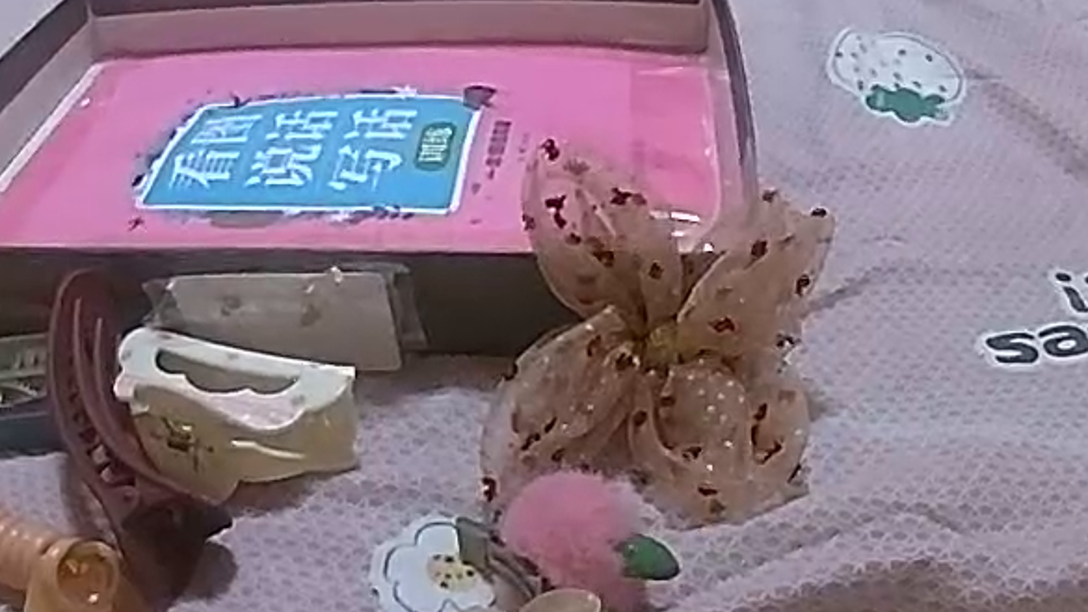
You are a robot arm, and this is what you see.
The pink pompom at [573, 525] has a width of 3.5 cm.
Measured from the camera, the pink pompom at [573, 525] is 24.9 cm away.
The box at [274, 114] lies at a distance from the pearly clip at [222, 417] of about 21.0 cm.
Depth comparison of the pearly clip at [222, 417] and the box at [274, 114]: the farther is the box.
